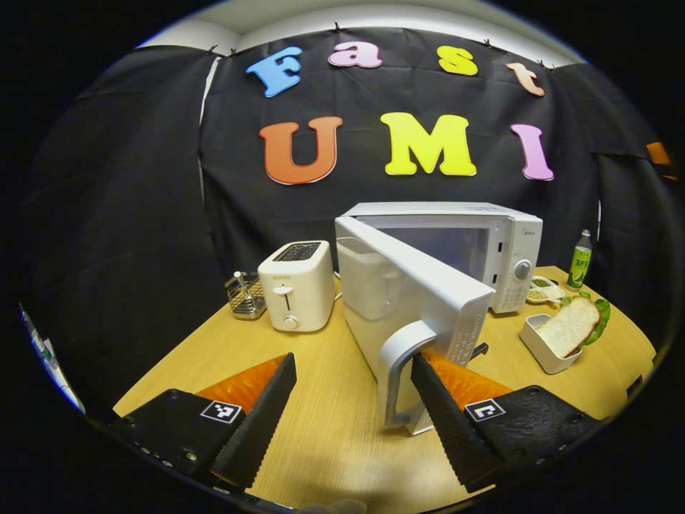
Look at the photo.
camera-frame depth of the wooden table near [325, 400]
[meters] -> approx. 0.260 m
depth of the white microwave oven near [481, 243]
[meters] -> approx. 0.399 m
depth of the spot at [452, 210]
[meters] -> approx. 0.371 m
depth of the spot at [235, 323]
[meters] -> approx. 0.464 m
